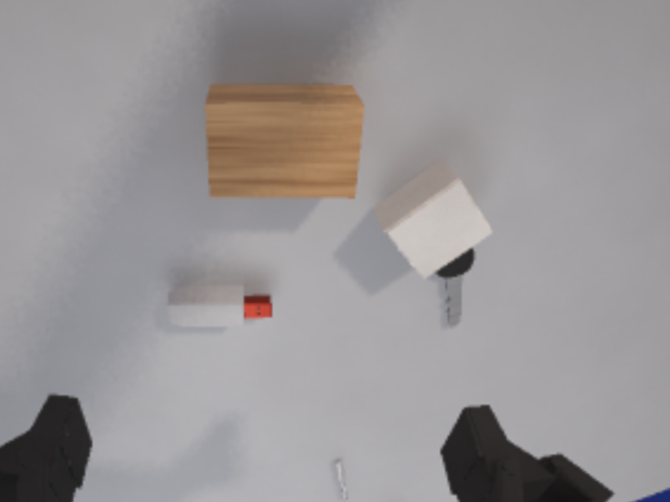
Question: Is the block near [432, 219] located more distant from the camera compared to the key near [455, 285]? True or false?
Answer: False

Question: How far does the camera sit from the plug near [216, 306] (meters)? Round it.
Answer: 0.21 m

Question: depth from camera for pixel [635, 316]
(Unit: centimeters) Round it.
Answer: 27 cm

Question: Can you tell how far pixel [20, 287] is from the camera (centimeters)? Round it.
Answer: 20 cm

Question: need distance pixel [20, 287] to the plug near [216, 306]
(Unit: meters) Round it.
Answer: 0.10 m

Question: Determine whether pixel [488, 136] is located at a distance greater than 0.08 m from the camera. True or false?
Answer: True

